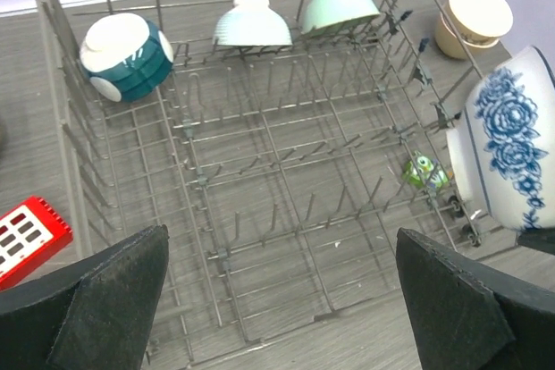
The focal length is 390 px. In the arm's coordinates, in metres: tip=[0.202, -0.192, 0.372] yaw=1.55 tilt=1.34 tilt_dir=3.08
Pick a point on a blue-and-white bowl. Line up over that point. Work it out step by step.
Blue-and-white bowl: pixel (512, 150)
Spot straight below the gripper: (225, 333)
Offset right in the picture ≈ 0.126 m
Offset up in the picture ≈ 0.059 m
Picture right, in the arm's axes = (cos(yaw), sin(yaw)) = (cos(1.55), sin(1.55)) = (0.021, 1.000)
Picture up, in the arm's axes = (-sin(yaw), cos(yaw)) = (-1.000, 0.021)
Move = offset right * picture right + offset up * picture up = 0.126 * (0.021, 1.000) + 0.059 * (-1.000, 0.021) = (-0.056, 0.127) m
Target = tip + move = (0.202, -0.192) + (-0.056, 0.127) = (0.146, -0.065) m
Distance to move = sqrt((-0.056)^2 + 0.127^2) = 0.139 m
Lined up before the move (within 0.02 m)? 0.139 >= 0.02, so no
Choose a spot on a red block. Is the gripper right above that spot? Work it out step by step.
Red block: pixel (18, 243)
Spot straight below the gripper: (225, 333)
Offset right in the picture ≈ -0.241 m
Offset up in the picture ≈ 0.085 m
Picture right, in the arm's axes = (cos(yaw), sin(yaw)) = (cos(1.55), sin(1.55)) = (0.021, 1.000)
Picture up, in the arm's axes = (-sin(yaw), cos(yaw)) = (-1.000, 0.021)
Move = offset right * picture right + offset up * picture up = -0.241 * (0.021, 1.000) + 0.085 * (-1.000, 0.021) = (-0.090, -0.239) m
Target = tip + move = (0.202, -0.192) + (-0.090, -0.239) = (0.112, -0.431) m
Distance to move = sqrt((-0.090)^2 + (-0.239)^2) = 0.255 m
Lined up (within 0.02 m)? 0.255 >= 0.02, so no
